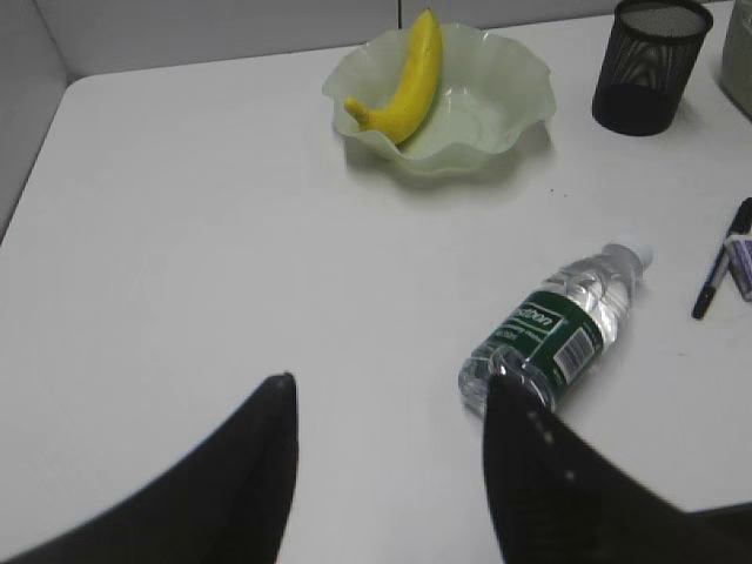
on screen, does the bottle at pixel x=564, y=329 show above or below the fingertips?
In the image, the bottle at pixel x=564, y=329 is above the fingertips.
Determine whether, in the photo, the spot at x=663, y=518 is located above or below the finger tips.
In the photo, the spot at x=663, y=518 is below the finger tips.
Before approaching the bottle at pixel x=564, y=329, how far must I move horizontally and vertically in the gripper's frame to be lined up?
The gripper should go 11.0 cm right and 9.0 cm down.
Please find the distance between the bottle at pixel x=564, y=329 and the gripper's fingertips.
The bottle at pixel x=564, y=329 is 25.9 cm away.
